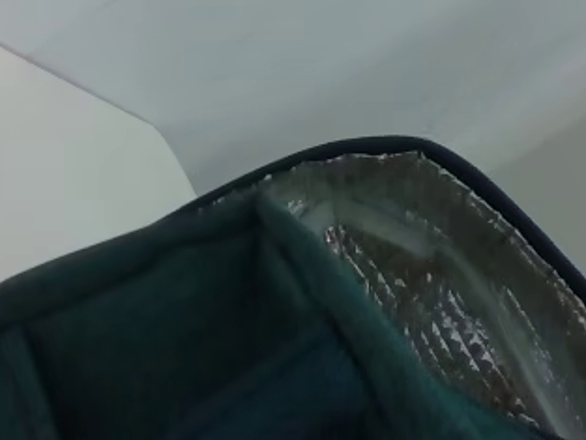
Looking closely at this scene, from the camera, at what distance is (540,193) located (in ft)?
5.13

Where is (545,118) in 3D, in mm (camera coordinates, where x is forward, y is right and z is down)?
(1469, 324, -130)

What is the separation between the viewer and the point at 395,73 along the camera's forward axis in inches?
39.68

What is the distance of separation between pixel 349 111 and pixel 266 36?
251mm

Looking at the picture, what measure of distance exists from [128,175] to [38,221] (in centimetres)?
17.9

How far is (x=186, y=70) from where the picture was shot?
782 mm

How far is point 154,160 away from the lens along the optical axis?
80.1 cm

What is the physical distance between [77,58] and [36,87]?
0.151 ft

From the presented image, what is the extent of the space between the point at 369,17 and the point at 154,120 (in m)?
0.18

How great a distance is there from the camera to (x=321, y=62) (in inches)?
35.09

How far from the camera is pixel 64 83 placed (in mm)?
703

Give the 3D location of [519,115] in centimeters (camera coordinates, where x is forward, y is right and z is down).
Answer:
(137.9, 27.3, -12.6)

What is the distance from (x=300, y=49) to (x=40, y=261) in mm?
365

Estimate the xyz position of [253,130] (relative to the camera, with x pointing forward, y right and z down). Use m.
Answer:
(0.960, -0.033, -0.076)

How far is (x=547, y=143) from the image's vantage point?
5.104ft

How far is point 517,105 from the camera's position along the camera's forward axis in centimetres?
132.4

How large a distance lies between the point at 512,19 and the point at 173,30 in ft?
1.37

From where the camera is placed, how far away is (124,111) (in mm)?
794
